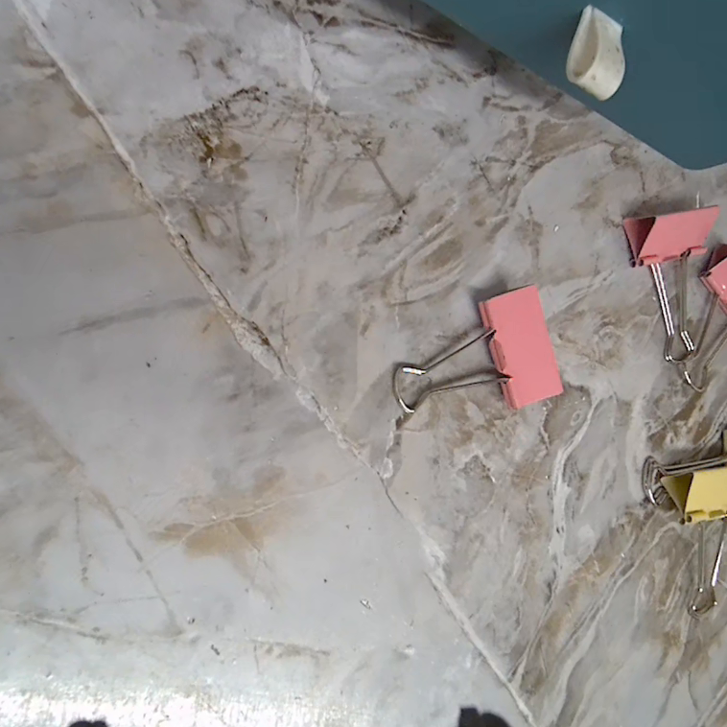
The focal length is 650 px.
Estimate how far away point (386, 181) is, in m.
0.293
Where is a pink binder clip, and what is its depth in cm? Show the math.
Position in the image: (526, 374)
Edge pixels: (391, 384), (551, 339)
Size in the image = √((551 - 391)² + (384 - 339)²) = 166 px
Actual size ≈ 8.0 cm
Depth = focal length · actual size / size in the image = 650 · 8.0 / 166 = 31.3 cm
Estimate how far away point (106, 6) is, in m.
0.248
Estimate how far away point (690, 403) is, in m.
0.365
